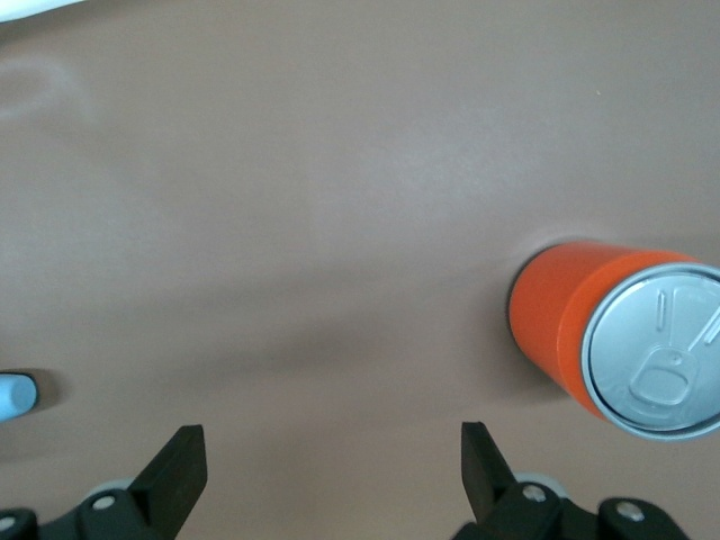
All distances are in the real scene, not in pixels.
[request] Find the distance between the spot at pixel [419, 189] and the spot at pixel [653, 204]. Round it.
[reply] 31cm
[request] Checking: how far is the spot at pixel [201, 84] from my camera right now? Round it.
[reply] 57cm
[request] The spot at pixel [87, 261] is how far from the camera? Round it.
[reply] 61cm
[request] Estimate the camera's range to the spot at pixel [370, 187]. Round it.
[reply] 58cm
